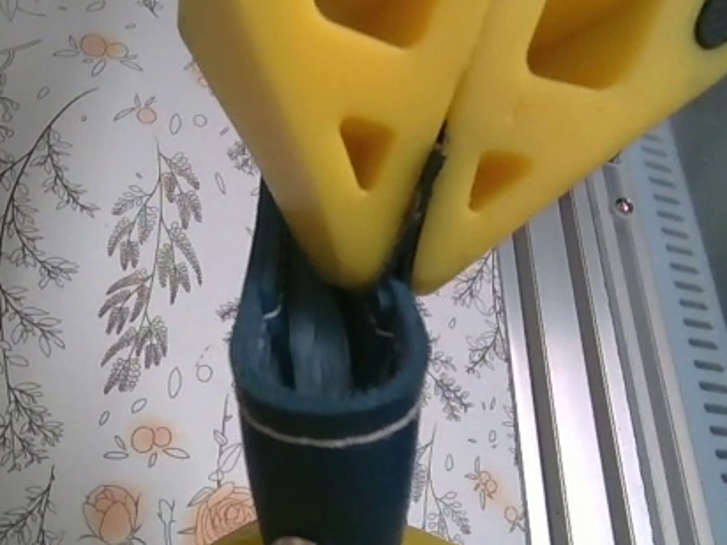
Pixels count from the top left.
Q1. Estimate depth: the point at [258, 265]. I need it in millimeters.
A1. 67 mm

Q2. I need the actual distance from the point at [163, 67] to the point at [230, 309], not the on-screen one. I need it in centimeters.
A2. 12.2 cm

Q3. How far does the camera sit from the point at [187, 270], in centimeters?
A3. 26.3 cm

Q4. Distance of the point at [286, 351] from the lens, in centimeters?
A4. 6.5 cm

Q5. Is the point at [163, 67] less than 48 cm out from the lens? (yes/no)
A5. yes

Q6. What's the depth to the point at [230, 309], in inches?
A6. 10.3 in

